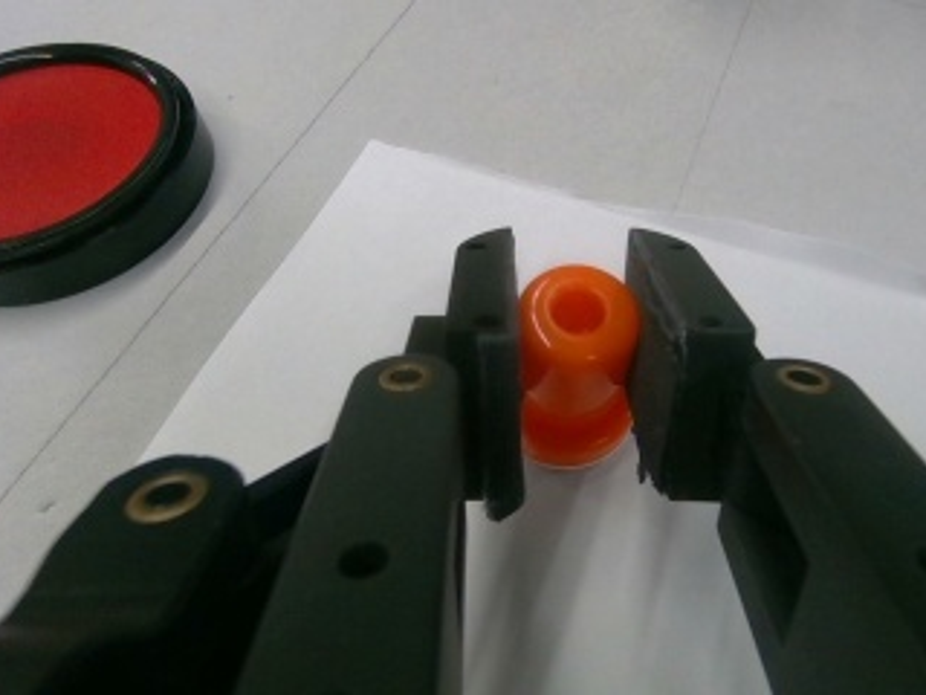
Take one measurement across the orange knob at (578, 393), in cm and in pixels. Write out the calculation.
True span ≈ 3.3 cm
Edge pixels: (578, 267), (578, 464)
Span in the image = 464 - 267 = 197 px
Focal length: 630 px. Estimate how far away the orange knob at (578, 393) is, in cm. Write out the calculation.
Depth = focal length · true span / span in the image = 630 · 3.3 / 197 = 10.6 cm
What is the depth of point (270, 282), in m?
0.132
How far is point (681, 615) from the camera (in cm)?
9.9
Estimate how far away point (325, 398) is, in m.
0.118
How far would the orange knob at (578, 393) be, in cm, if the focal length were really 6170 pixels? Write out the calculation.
Depth = focal length · true span / span in the image = 6170 · 3.3 / 197 = 103.4 cm
